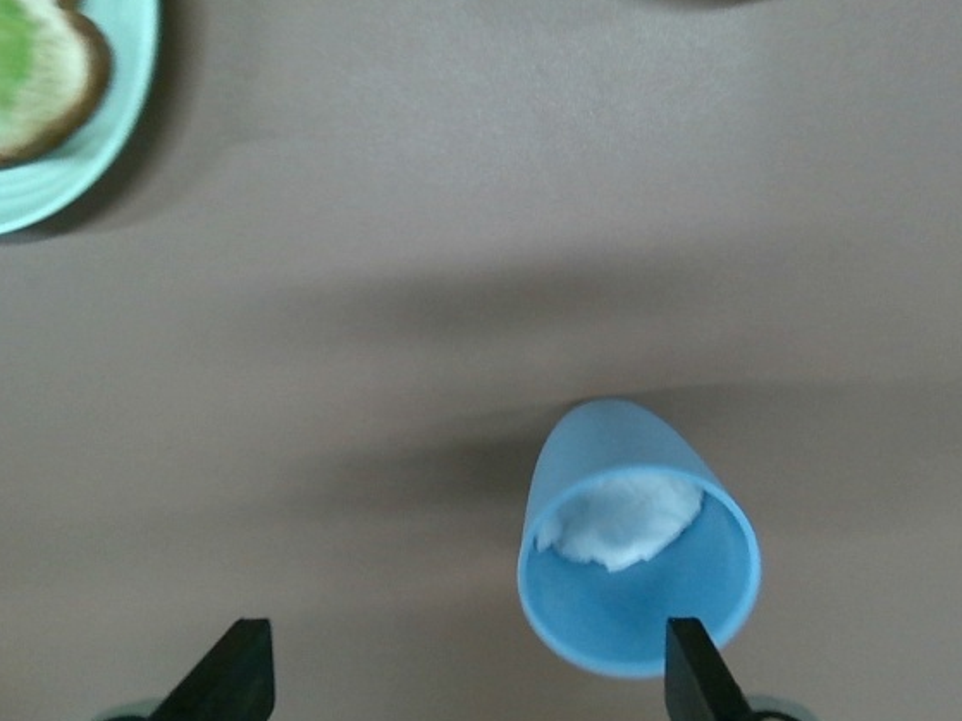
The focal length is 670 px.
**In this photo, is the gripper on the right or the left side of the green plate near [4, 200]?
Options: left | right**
right

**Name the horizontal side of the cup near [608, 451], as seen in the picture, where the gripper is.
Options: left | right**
left

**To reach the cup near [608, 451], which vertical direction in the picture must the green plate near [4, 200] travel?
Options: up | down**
down

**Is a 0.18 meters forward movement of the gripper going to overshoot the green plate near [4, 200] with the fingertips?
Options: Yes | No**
Yes

